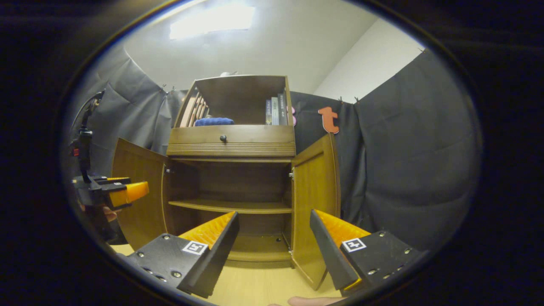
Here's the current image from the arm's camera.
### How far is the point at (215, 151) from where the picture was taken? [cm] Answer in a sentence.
The estimated depth of the point at (215, 151) from the camera is 49.1cm.

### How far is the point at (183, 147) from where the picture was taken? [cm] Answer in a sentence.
The estimated depth of the point at (183, 147) from the camera is 47.9cm.

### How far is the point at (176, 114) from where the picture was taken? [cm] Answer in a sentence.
The estimated depth of the point at (176, 114) from the camera is 83.8cm.

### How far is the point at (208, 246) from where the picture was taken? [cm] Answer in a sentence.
The estimated depth of the point at (208, 246) from the camera is 7.2cm.

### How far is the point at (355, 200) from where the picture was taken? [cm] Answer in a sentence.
The estimated depth of the point at (355, 200) from the camera is 82.3cm.

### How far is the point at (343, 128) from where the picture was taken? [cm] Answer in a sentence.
The estimated depth of the point at (343, 128) from the camera is 104.3cm.

